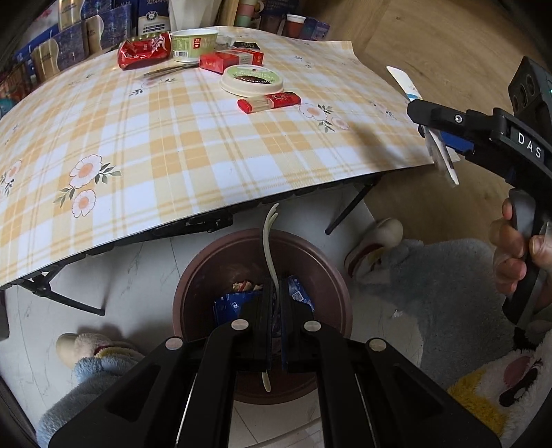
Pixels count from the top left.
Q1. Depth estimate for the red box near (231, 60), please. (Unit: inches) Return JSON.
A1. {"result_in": 9.0}

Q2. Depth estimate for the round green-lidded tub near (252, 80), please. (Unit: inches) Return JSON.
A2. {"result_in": 8.5}

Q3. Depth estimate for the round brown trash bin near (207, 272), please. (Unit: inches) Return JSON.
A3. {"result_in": 12.5}

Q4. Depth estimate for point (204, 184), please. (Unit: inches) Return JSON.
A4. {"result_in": 6.1}

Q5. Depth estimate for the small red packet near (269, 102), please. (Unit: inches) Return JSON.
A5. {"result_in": 8.5}

